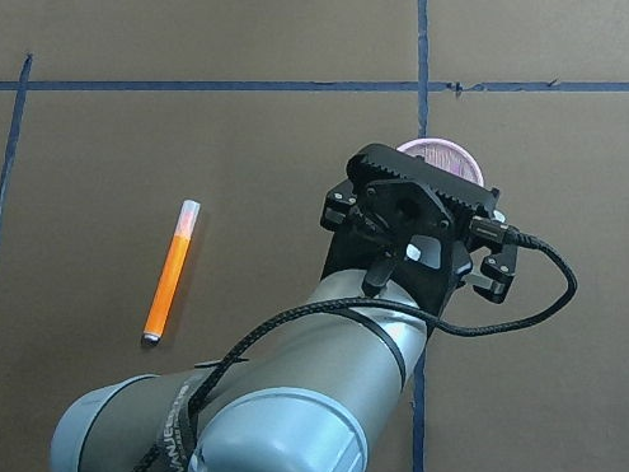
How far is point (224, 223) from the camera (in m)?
0.85
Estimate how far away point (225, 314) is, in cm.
81.8
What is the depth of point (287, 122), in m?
0.88
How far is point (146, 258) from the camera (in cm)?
83.1
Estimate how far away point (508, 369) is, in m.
0.80
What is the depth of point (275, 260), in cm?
83.0
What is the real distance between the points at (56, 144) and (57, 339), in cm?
19.4
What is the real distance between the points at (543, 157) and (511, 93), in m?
0.08
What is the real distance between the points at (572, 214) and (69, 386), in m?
0.48
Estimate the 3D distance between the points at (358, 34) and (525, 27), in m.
0.17
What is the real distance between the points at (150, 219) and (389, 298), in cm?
42.5
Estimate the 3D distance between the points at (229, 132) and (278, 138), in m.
0.05
